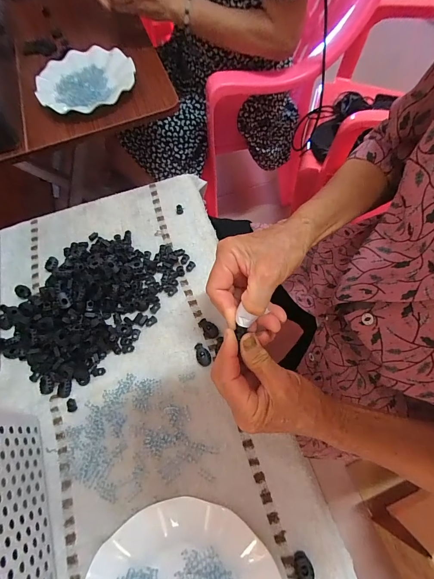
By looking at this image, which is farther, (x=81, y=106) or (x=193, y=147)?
(x=193, y=147)

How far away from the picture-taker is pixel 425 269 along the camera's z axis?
27.0cm

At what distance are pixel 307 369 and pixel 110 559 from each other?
326mm

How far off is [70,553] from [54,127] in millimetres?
620

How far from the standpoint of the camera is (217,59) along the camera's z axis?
65.2 cm

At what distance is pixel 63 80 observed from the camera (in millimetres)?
563

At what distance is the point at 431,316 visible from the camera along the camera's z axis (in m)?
0.28

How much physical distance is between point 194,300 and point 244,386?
0.16 metres

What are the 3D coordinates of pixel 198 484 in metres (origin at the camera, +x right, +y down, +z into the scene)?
(-0.020, 0.208, 0.309)

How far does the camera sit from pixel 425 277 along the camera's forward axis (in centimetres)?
27.0

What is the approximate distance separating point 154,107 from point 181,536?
62.8cm

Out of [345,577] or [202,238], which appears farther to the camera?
[202,238]

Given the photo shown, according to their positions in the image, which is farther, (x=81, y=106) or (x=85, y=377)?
(x=81, y=106)

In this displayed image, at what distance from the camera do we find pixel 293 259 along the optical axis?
0.27 metres

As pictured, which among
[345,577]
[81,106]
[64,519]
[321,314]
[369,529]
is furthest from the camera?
[369,529]

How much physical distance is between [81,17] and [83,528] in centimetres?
102.7

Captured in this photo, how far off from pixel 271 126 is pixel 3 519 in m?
0.87

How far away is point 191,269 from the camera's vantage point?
1.368 ft

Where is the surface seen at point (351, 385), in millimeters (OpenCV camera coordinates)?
(177, 127, 381)

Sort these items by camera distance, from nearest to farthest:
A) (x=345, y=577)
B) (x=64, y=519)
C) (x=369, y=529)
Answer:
(x=345, y=577), (x=64, y=519), (x=369, y=529)

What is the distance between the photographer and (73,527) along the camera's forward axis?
303 millimetres

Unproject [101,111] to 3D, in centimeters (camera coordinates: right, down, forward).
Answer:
(-20.7, -31.9, 52.0)

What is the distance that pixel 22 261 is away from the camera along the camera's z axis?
448mm
